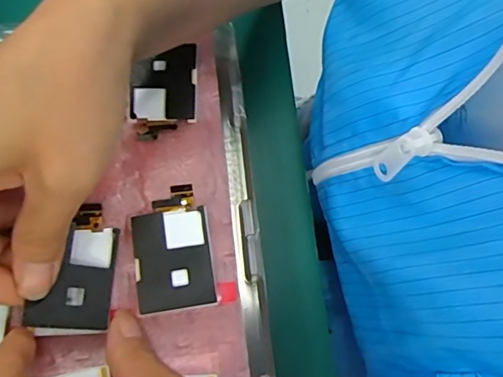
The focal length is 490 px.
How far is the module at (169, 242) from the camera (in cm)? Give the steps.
Opposite edges: (171, 186), (188, 308)
Actual size ≈ 5.7 cm
Size in pixels = sqrt((188 - 171)^2 + (308 - 186)^2) = 123 px
Depth = focal length * actual size / size in pixels = 490 * 5.7 / 123 = 22.7 cm
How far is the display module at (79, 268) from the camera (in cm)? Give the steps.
Opposite edges: (84, 203), (67, 333)
Actual size ≈ 5.8 cm
Size in pixels = sqrt((84 - 67)^2 + (333 - 203)^2) = 131 px
Depth = focal length * actual size / size in pixels = 490 * 5.8 / 131 = 21.7 cm
